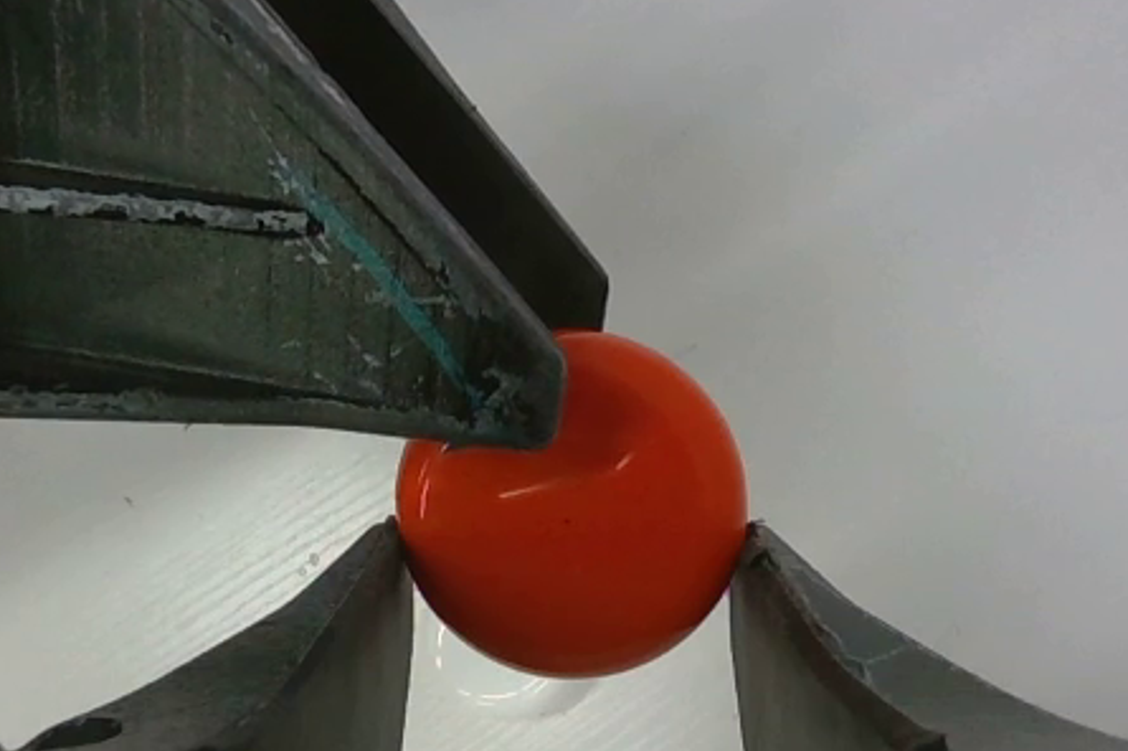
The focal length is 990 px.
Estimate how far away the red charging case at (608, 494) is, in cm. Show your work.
True span ~ 4.7 cm
Edge pixels: (444, 620), (718, 411)
Span in pixels = sqrt((718 - 444)**2 + (620 - 411)**2) = 345 px
Depth = focal length * true span / span in pixels = 990 * 4.7 / 345 = 13.5 cm
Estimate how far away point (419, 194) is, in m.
0.112
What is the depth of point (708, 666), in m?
0.292
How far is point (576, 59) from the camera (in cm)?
32.9
